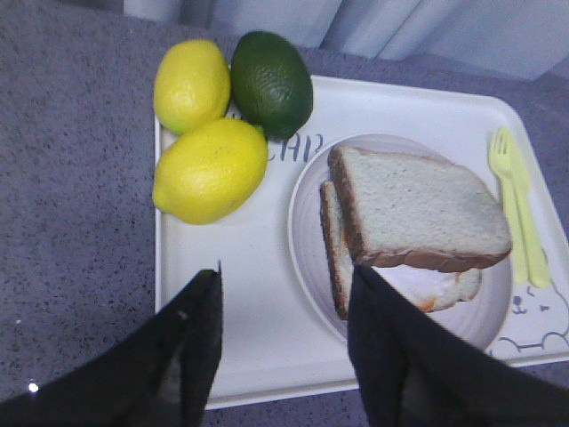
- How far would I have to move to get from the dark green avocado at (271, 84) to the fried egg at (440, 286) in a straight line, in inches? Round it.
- Close to 8 inches.
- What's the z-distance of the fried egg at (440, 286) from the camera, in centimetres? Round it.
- Depth: 35 centimetres.
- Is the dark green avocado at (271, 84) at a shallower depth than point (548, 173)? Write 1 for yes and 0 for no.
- 1
